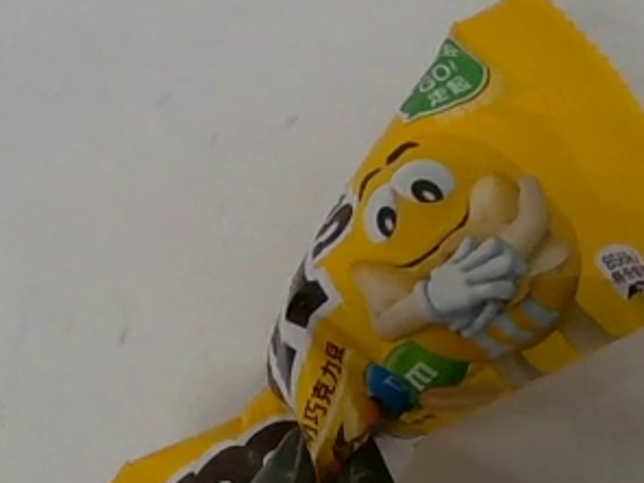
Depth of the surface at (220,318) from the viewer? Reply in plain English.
The image puts the surface at (220,318) at a depth of 8.0 inches.
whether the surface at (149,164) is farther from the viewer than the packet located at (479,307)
yes
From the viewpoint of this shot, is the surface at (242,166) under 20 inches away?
yes
